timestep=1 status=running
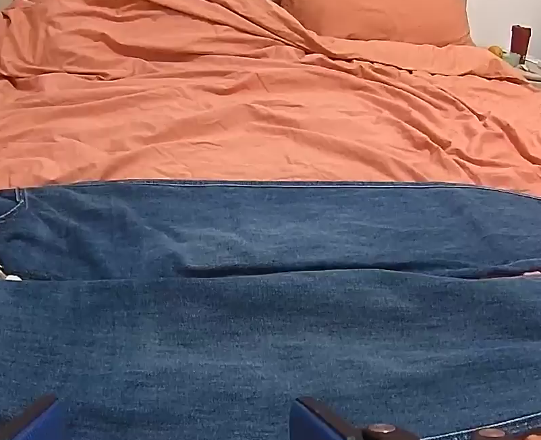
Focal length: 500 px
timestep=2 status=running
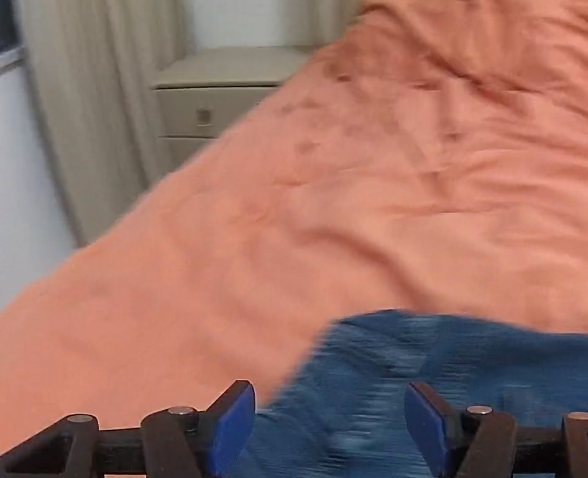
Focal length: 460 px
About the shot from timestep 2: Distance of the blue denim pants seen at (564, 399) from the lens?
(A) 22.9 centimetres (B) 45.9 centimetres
A
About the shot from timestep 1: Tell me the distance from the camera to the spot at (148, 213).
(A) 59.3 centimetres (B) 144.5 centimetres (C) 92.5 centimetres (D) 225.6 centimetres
A
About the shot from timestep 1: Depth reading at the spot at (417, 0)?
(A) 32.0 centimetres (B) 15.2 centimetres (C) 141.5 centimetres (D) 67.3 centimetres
C
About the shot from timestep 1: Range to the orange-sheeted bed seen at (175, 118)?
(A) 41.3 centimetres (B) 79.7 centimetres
B
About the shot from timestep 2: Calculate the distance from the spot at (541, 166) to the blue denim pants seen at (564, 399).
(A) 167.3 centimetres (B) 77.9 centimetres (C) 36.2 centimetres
C
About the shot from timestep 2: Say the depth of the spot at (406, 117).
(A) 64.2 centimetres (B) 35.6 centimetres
A
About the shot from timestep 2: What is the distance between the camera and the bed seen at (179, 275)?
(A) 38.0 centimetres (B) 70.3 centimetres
A
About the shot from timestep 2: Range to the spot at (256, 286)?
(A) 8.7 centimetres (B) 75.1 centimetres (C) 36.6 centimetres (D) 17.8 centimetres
C
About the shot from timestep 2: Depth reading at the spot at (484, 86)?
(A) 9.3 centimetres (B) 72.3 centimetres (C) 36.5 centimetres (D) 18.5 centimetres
B
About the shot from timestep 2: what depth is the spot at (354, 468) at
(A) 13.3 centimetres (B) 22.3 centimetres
B
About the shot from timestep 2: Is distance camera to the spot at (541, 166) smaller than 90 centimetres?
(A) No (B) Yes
B
